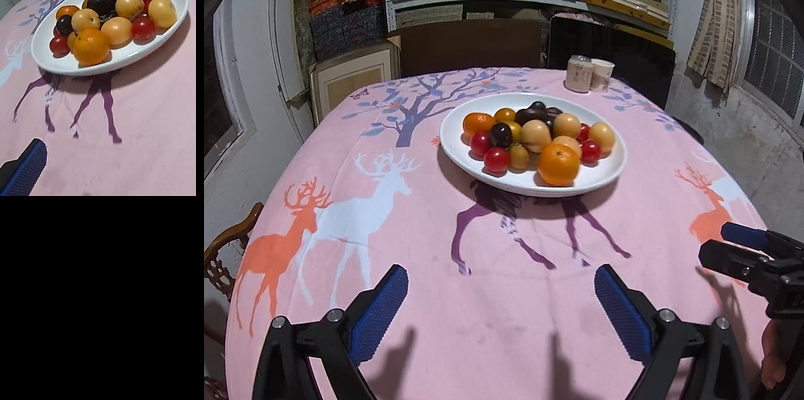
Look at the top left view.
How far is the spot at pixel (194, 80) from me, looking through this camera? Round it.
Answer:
I'd say 0.20 m.
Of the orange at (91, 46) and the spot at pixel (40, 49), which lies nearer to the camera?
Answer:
It looks like the orange at (91, 46) is nearer.
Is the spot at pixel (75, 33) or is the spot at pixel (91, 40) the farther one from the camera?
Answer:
The spot at pixel (75, 33) is the more distant one.
